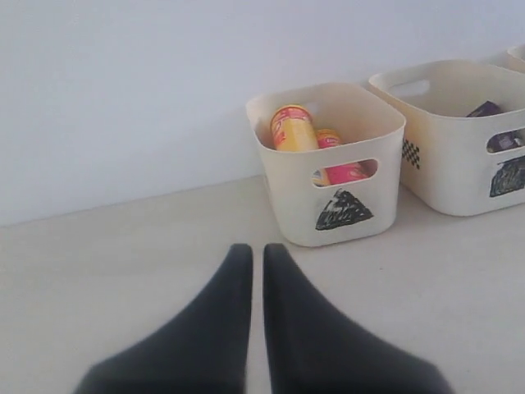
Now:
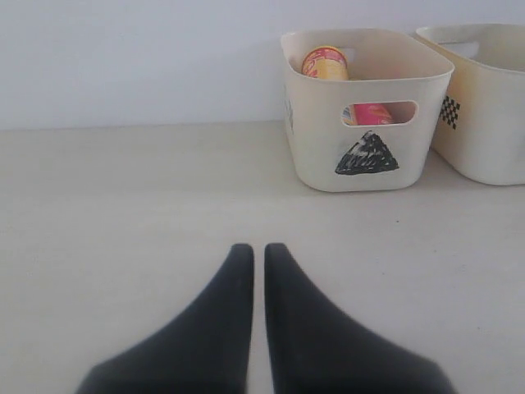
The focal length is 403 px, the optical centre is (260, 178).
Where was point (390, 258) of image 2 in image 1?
[378, 310]
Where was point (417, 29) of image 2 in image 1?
[370, 79]
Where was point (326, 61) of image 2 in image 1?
[291, 121]
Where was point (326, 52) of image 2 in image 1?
[289, 111]
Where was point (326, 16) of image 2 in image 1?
[285, 78]
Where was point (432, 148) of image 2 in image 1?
[403, 186]
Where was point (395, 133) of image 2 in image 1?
[364, 187]
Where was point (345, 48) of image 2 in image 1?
[308, 103]
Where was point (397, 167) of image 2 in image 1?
[371, 215]
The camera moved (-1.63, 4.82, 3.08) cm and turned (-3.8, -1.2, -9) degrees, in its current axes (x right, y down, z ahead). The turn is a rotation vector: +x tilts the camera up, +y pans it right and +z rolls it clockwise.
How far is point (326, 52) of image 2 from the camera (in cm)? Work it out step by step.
Same point in image 1: (289, 111)
Lens distortion: small
Corrected for the turn = (289, 111) rotated by (3.8, 1.2, 9) degrees = (310, 89)
Parallax in y = 89 − 52 = 37 px
Pixels from centre = 89 − 178 = -89 px
Depth = (focal length × move down − pixels from centre × move ahead) / parallax = (403 × 4.82 − (-89) × 3.08) / 37 = (1942.46 − (-274.12)) / 37 = 2216.58 / 37 = 59.9 cm
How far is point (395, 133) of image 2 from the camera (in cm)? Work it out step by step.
Same point in image 1: (364, 187)
Lens distortion: small
Corrected for the turn = (364, 187) rotated by (3.8, 1.2, 9) degrees = (372, 177)
Parallax in y = 177 − 133 = 44 px
Pixels from centre = 177 − 178 = -1 px
Depth = (focal length × move down − pixels from centre × move ahead) / parallax = (403 × 4.82 − (-1) × 3.08) / 44 = (1942.46 − (-3.08)) / 44 = 1945.54 / 44 = 44.2 cm
